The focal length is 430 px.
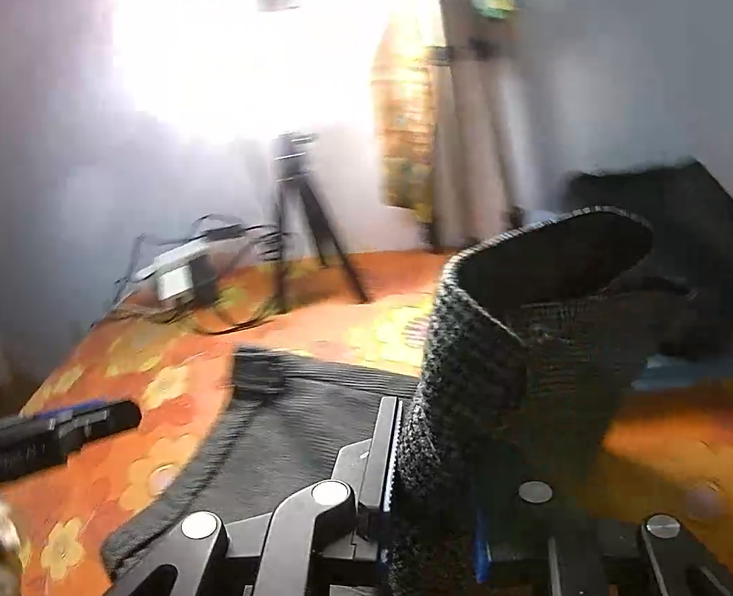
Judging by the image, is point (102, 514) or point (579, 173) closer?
point (102, 514)

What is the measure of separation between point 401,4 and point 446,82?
109 mm

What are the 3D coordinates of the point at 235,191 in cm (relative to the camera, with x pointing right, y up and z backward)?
(-19.0, 15.2, -57.8)

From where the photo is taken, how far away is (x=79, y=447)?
16.7 cm

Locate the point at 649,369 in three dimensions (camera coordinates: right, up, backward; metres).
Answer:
(0.201, -0.052, -0.253)

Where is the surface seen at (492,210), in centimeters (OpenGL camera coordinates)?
(15.6, 11.1, -51.0)

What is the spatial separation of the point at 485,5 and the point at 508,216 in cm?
25.6

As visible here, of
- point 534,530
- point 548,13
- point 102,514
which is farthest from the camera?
point 548,13

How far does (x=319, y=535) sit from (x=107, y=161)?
75.4 cm

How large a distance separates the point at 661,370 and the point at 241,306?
0.483 metres

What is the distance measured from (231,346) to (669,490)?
447 mm

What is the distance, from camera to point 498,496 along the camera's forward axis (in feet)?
0.243

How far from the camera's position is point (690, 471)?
203 millimetres

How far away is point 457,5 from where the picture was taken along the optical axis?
0.366 m

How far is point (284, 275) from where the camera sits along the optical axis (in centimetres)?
49.1

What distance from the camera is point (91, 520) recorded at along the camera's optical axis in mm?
285

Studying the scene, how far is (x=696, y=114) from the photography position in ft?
1.191

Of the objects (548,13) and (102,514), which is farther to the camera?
(548,13)

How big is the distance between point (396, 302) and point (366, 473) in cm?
38.5

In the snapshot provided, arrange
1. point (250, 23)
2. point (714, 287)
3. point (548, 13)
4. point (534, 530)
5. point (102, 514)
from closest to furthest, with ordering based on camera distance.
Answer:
point (534, 530)
point (714, 287)
point (102, 514)
point (548, 13)
point (250, 23)

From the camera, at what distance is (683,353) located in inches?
9.47

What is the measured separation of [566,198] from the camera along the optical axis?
16.83 inches

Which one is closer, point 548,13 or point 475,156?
point 548,13
